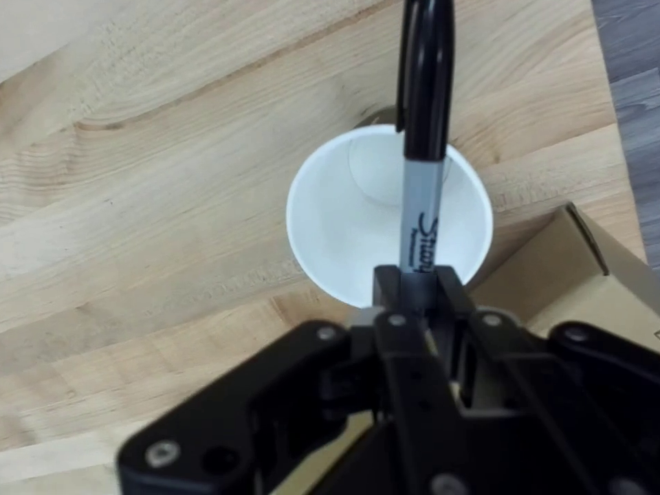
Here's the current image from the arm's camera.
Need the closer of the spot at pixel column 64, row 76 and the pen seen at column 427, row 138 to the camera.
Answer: The pen seen at column 427, row 138 is closer.
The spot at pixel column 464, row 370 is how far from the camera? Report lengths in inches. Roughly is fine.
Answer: Looks like 5 in.
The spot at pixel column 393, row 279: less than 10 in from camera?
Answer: yes
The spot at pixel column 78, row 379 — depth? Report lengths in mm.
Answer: Estimated at 468 mm.
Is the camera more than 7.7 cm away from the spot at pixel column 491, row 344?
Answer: yes
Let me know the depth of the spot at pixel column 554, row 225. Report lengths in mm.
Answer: It's about 305 mm away.
